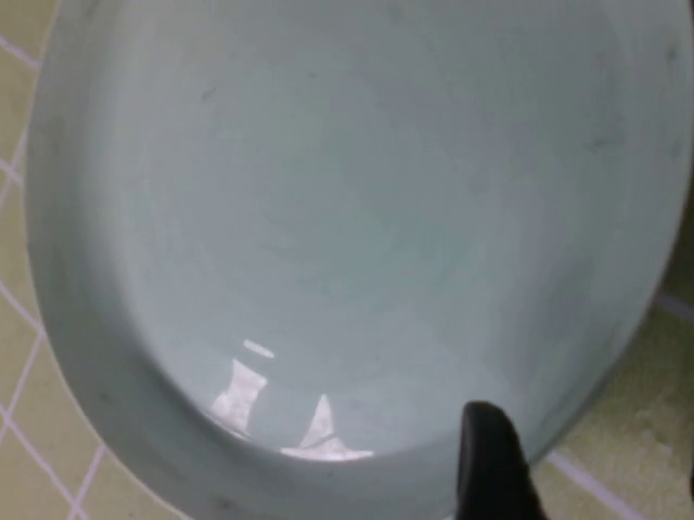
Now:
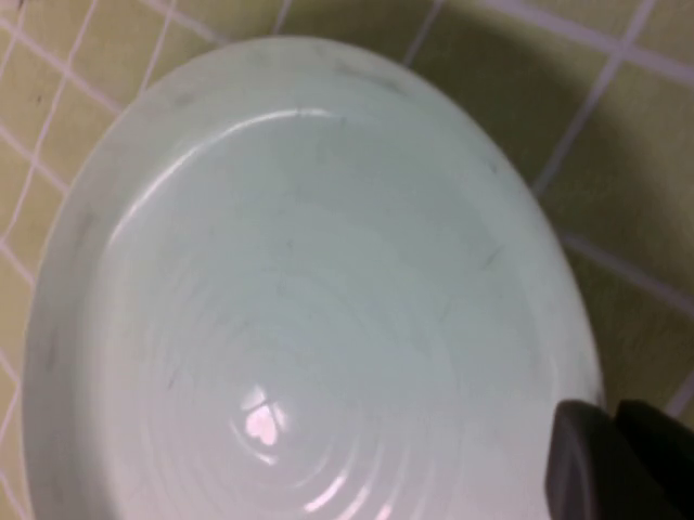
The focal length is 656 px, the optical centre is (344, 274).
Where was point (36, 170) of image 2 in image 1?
out of view
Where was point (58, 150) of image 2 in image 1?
out of view
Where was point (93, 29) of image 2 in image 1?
out of view
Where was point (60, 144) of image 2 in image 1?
out of view
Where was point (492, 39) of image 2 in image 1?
out of view
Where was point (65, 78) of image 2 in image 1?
out of view
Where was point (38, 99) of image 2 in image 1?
out of view
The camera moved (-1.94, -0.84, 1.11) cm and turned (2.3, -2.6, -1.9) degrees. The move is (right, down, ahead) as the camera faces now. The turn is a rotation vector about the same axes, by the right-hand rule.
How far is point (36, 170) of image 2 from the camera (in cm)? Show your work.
Same point in image 1: out of view, so can't triangulate
Estimated depth ≈ 25.4 cm
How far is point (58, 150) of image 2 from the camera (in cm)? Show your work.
Same point in image 1: out of view, so can't triangulate
Estimated depth ≈ 24.6 cm
